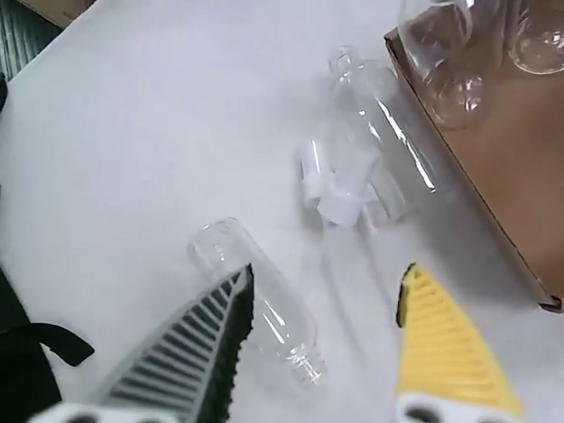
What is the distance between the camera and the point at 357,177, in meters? 0.233 m
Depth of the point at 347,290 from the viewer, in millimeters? 229 mm
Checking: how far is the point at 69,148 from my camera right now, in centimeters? 30.5 cm
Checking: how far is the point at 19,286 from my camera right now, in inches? 12.1 in
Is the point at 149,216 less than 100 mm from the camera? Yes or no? no
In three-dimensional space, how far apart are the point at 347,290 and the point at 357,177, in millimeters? 64 mm
